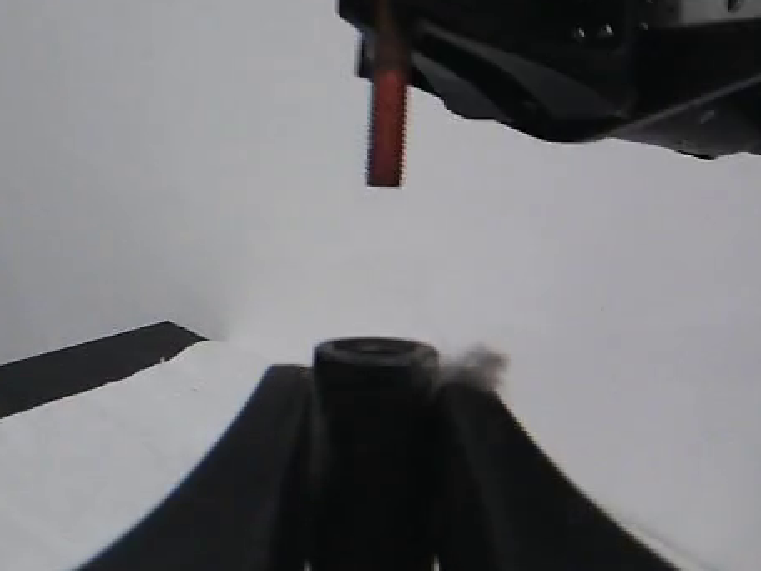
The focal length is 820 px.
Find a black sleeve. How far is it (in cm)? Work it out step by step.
Location: (372, 481)
Opposite edges: (316, 475), (431, 477)
Span in the image = √((431 - 316)² + (477 - 475)²) = 115 px
Actual span ≈ 1.5 cm
Distance = focal length × actual span / span in the image = 820 × 1.5 / 115 = 10.7 cm
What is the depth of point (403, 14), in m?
0.20
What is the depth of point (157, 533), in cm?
7.5
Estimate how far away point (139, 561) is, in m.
0.07
